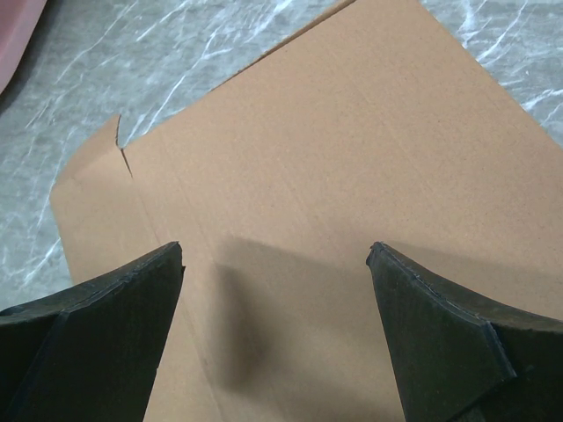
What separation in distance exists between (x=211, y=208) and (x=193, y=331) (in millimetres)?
62

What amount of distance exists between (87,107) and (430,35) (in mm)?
309

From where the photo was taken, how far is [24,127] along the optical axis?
0.354 metres

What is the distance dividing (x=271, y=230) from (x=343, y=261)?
0.126 ft

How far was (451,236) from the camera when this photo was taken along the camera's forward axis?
148 mm

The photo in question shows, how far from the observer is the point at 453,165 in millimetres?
154

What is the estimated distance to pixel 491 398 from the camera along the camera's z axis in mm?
65

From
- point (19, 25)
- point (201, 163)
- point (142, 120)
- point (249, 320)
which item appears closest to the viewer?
point (249, 320)

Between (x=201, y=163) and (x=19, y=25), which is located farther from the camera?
(x=19, y=25)

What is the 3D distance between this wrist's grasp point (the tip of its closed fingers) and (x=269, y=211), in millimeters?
30

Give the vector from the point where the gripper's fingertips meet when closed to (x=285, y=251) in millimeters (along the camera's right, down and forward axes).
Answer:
(4, 2, 17)

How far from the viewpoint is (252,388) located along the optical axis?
0.156m

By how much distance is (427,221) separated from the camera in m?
0.152

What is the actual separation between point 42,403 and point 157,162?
14.9 centimetres

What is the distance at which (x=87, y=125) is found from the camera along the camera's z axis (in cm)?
32.5

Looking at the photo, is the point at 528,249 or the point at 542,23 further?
the point at 542,23

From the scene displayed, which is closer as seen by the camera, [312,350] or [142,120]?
[312,350]

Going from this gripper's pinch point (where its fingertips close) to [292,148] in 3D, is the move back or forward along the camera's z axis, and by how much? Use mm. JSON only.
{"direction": "forward", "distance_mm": 29}

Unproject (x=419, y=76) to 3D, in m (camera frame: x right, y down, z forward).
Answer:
(0.064, -0.065, 0.169)

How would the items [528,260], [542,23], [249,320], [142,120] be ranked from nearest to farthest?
[528,260] < [249,320] < [542,23] < [142,120]

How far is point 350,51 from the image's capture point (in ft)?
0.599

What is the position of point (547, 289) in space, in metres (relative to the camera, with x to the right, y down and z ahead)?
(0.100, 0.031, 0.132)

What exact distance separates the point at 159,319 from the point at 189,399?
0.209ft

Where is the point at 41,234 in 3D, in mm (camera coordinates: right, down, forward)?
(-223, 23, 310)

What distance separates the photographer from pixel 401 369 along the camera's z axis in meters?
0.111

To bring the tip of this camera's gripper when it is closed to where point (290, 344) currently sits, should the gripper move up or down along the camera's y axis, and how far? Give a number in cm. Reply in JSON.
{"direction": "down", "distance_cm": 4.3}
